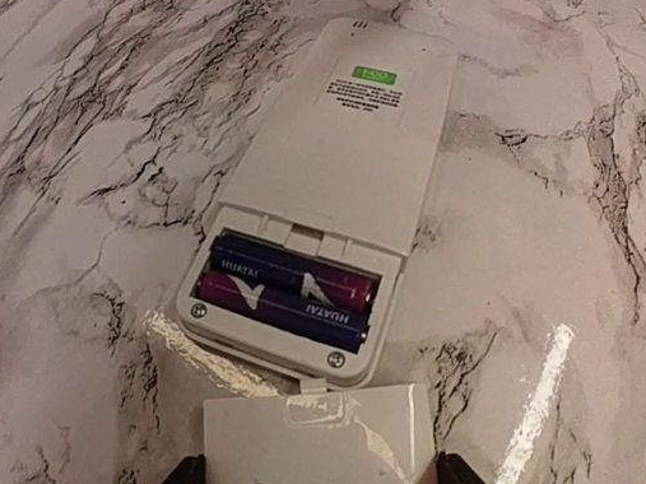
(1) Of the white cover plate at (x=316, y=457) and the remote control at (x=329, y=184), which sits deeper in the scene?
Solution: The remote control
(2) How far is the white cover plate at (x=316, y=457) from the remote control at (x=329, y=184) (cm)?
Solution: Roughly 7.1 cm
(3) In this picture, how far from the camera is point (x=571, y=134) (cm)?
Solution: Roughly 15.2 cm
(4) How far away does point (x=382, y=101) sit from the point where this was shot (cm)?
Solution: Roughly 13.4 cm
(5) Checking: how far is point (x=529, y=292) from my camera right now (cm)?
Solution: Roughly 11.9 cm
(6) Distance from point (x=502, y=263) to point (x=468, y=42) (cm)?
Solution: Roughly 11.7 cm
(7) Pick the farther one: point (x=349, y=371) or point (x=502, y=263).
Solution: Point (x=502, y=263)
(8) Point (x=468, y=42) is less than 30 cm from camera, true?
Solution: Yes
